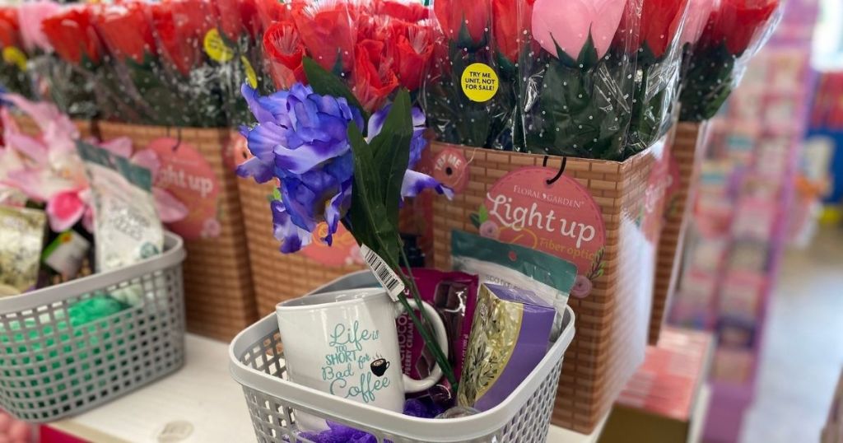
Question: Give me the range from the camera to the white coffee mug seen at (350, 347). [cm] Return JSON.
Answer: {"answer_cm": 60.0}

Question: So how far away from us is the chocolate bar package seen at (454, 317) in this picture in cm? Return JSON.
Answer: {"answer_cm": 69.1}

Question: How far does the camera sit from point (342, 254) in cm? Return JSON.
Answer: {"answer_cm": 75.2}

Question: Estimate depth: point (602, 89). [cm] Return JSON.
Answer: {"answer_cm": 61.6}

